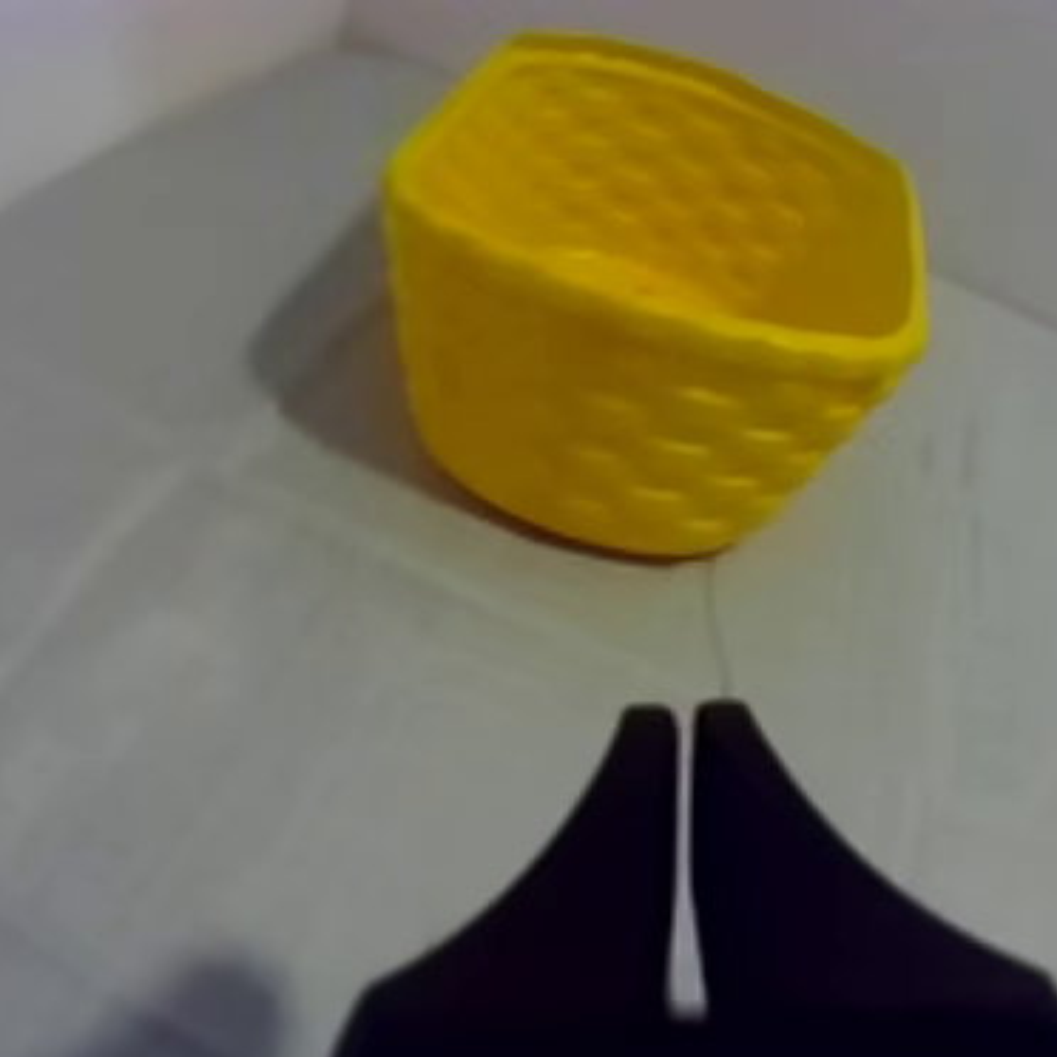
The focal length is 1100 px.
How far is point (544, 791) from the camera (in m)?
0.328
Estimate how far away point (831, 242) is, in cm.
49.7
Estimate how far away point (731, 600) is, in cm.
41.6
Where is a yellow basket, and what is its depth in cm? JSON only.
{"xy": [654, 234], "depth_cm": 53.8}
